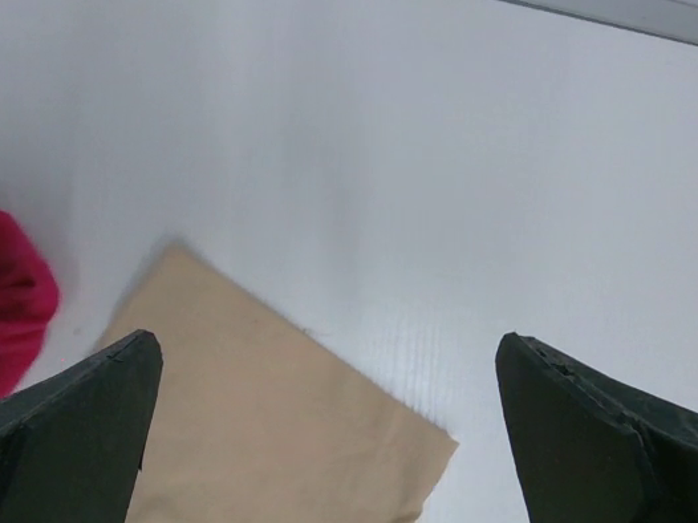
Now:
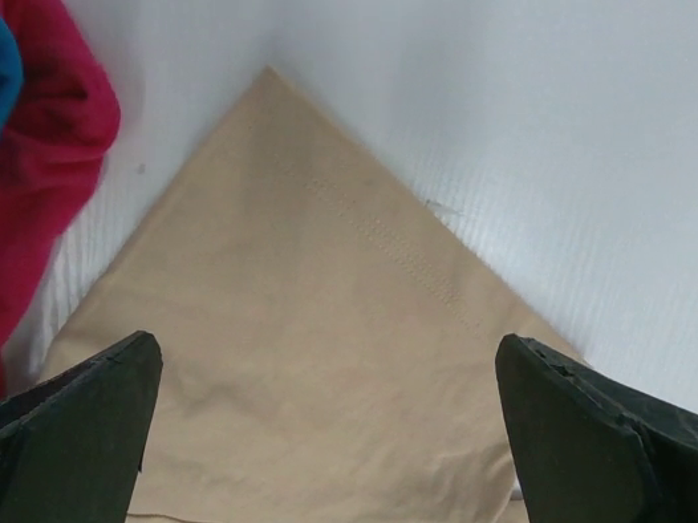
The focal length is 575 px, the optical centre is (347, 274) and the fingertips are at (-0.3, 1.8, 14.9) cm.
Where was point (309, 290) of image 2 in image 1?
[219, 409]
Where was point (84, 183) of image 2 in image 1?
[32, 348]
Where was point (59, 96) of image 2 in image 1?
[13, 286]
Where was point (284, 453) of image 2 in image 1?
out of view
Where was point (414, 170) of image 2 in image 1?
[291, 307]
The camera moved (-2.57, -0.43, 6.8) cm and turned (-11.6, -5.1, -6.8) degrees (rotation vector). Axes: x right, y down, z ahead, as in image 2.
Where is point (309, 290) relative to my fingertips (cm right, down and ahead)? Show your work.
In image 1: (219, 409)
Lens distortion: small
With the camera's turn undone = (219, 409) rotated by (11.6, 5.1, 6.8) degrees = (267, 277)
Disparity in x = 267 - 309 = -42 px
Pixels from centre = 267 - 347 = -80 px
Depth = (focal length * move right - pixels from centre * move ahead) / disparity = (575 * (-2.57) - (-80) * 6.8) / (-42) = (-1477.75 - (-544)) / (-42) = -933.75 / (-42) = 22.2 cm
Right of the camera = (x - centre x) * depth / focal length = (309 - 347) * 22.2 / 575 = -1.5 cm
Down from the camera = (y - centre y) * depth / focal length = (290 - 274) * 22.2 / 575 = 0.6 cm
From the fingertips = (right, down, depth) - fingertips = (-1.5, 0.6, 22.2) - (-0.3, 1.8, 14.9) = (-1.2, -1.2, 7.3) cm
Between the fingers? no
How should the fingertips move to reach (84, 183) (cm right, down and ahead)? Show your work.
In image 1: (32, 348)
Lens distortion: small, but the parallax is too slight for a reliable depth
Depth by eye ~ 18.9 cm
Right of the camera = (x - centre x) * depth / focal length = (84 - 347) * 18.9 / 575 = -8.6 cm
Down from the camera = (y - centre y) * depth / focal length = (183 - 274) * 18.9 / 575 = -3.0 cm
From the fingertips = (right, down, depth) - fingertips = (-8.6, -3.0, 18.9) - (-0.3, 1.8, 14.9) = (-8.3, -4.8, 4.0) cm
Between the fingers? no
